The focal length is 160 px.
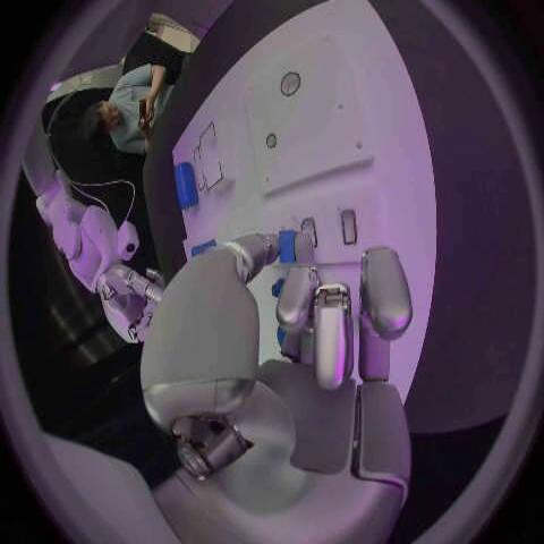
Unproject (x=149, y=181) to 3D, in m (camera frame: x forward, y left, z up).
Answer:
(0.392, 0.423, 0.247)

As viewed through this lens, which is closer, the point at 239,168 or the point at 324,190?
the point at 324,190

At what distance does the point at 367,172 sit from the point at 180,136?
0.333 metres

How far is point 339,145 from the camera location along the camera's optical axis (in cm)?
10.4

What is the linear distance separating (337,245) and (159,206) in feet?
1.566

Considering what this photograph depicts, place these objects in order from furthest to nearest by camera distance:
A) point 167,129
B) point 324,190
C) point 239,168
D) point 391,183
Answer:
point 167,129
point 239,168
point 324,190
point 391,183

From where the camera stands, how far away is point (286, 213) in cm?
15.1

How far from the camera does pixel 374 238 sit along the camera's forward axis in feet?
0.361

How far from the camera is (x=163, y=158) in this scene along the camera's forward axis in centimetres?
29.4

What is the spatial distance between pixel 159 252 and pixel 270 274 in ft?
1.554

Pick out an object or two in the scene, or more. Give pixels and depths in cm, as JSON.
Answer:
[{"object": "board", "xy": [340, 125], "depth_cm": 9.8}]

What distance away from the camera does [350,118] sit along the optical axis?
0.092 m

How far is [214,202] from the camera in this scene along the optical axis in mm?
213

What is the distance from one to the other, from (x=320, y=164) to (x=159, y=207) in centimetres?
45.5

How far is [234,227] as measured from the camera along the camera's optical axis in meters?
0.200

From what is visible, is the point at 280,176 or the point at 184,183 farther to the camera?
the point at 184,183

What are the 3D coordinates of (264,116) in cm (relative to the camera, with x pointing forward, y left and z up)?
(13.0, 0.9, 13.1)

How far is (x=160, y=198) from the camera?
350mm
